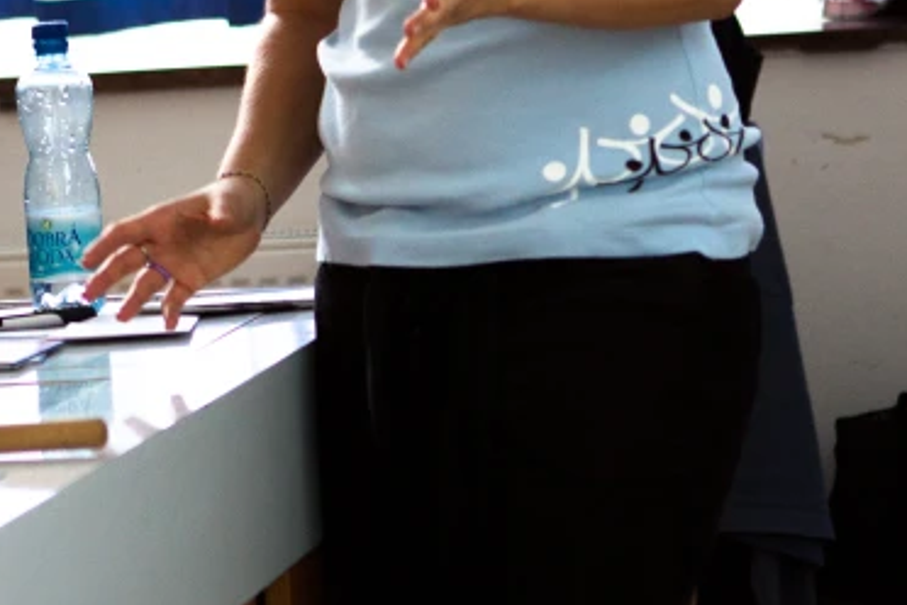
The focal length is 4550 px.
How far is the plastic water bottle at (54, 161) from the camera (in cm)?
370.6
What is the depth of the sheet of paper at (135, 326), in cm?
312.7
